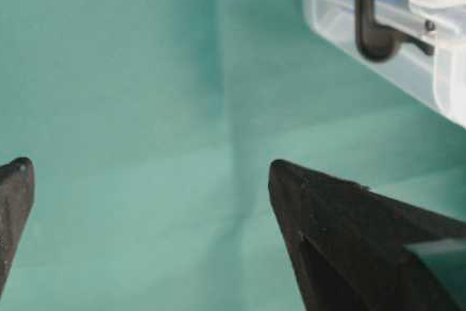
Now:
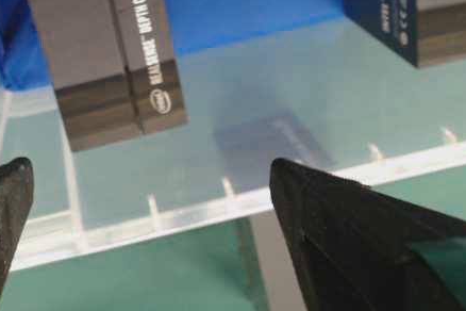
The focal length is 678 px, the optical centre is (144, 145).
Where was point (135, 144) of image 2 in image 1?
out of view
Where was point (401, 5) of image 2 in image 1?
out of view
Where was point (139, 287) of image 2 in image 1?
hidden
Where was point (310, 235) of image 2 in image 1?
on the gripper
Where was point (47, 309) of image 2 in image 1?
hidden
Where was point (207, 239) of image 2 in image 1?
[452, 179]
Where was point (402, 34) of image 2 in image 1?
out of view
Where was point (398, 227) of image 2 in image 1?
on the gripper
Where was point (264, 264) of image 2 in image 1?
out of view
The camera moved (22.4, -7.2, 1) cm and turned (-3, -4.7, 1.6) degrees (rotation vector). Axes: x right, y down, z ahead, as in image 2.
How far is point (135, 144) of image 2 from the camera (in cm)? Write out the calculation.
Same point in image 1: out of view, so can't triangulate
Depth by eye ≈ 30.8 cm
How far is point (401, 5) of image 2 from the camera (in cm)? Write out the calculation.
Same point in image 1: out of view, so can't triangulate
Depth by eye ≈ 30.0 cm
